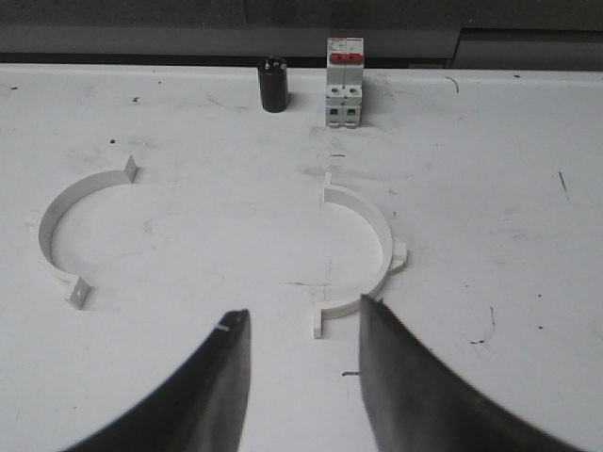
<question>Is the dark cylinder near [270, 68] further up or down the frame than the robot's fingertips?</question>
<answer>up</answer>
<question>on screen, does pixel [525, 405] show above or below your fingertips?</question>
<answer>below</answer>
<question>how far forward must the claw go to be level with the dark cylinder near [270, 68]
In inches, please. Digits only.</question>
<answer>15.2</answer>
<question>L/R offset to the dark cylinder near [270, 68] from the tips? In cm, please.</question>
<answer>3.3 to the left</answer>
